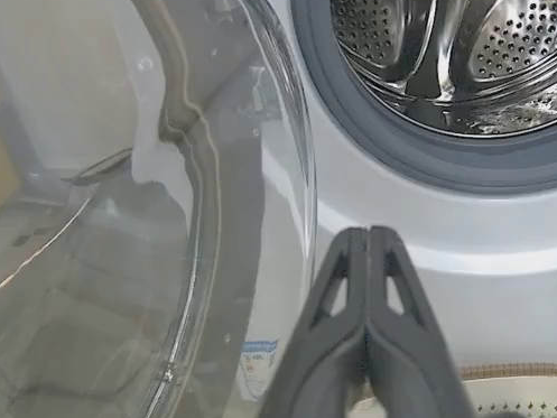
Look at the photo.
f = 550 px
**how far is pixel (346, 152) from pixel (396, 146) in real life
Use m.**
That's roughly 0.044m.

**Give me the depth of pixel (439, 212). Use m.**
It's roughly 0.495m from the lens.

**camera to pixel (367, 21) distance pls
Use m.**
0.771m.

